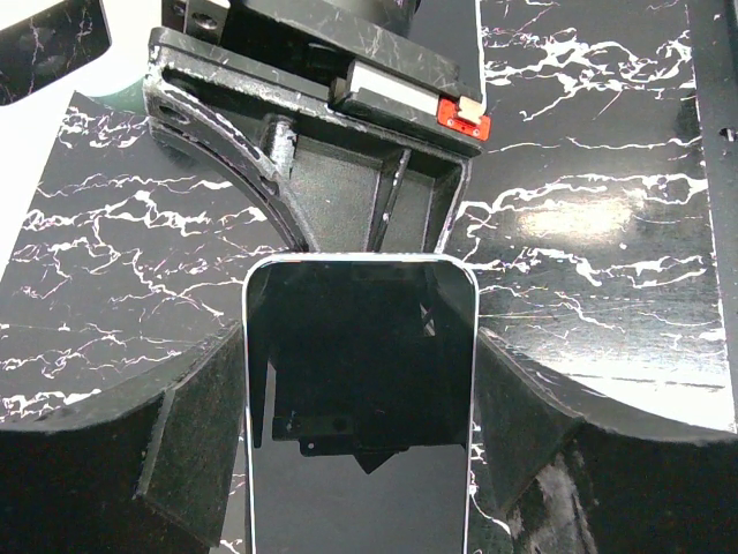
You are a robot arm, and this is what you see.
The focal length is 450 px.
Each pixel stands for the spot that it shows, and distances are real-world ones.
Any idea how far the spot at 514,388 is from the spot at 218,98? 10.9 centimeters
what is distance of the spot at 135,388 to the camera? 9.0 centimeters
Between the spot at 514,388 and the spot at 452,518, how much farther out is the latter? 4.6 centimeters
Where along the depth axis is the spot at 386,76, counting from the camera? 12.9 centimeters
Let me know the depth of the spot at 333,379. 14.3 centimeters
